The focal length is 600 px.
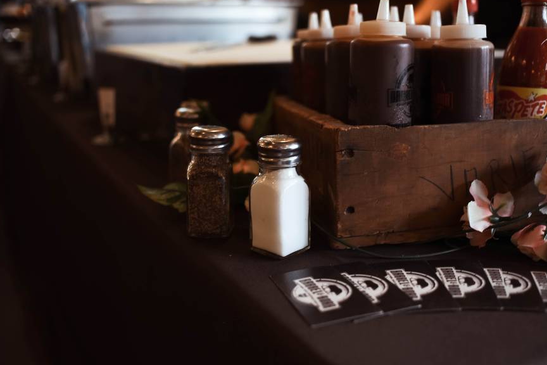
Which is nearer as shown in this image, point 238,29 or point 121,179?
point 121,179

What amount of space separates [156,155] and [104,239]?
273 millimetres

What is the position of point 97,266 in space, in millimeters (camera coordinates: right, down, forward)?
(-379, 181, 1302)

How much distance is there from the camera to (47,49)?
9.72 ft

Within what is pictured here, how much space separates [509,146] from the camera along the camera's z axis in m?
0.84

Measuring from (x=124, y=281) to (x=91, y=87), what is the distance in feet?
4.74

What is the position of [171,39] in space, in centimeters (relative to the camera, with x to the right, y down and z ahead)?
(-37, -52, 221)

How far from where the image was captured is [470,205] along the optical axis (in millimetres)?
784

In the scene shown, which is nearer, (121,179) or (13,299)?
(121,179)

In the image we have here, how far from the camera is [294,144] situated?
758 millimetres

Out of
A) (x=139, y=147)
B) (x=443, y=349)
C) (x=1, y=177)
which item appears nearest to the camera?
(x=443, y=349)

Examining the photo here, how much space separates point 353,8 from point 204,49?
2.47ft

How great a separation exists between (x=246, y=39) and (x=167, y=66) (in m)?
0.91

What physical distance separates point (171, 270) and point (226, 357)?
206mm

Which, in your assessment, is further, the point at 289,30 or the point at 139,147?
the point at 289,30

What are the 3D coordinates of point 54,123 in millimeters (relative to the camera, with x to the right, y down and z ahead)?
(-714, -193, 1977)

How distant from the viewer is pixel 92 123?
76.2 inches

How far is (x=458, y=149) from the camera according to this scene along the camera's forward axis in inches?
32.6

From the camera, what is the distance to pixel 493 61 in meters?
0.81

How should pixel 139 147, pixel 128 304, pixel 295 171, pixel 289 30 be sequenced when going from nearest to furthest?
1. pixel 295 171
2. pixel 128 304
3. pixel 139 147
4. pixel 289 30

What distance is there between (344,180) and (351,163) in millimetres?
25

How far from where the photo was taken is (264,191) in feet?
2.51

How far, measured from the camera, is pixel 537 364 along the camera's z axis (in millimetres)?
541
